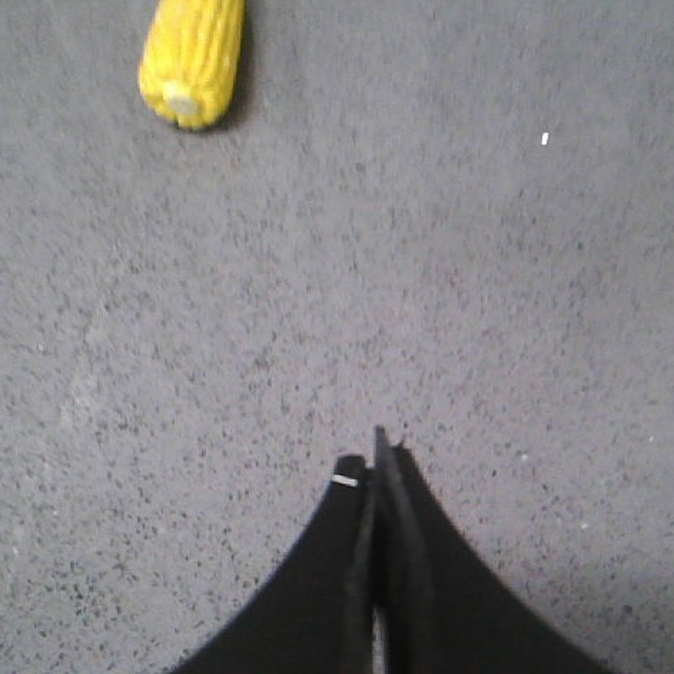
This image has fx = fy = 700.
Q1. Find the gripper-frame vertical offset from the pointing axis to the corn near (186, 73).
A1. Move the gripper 5.8 cm up.

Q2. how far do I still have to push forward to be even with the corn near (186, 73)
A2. 30.6 cm.

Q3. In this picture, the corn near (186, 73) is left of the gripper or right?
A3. Going by the photo, left.

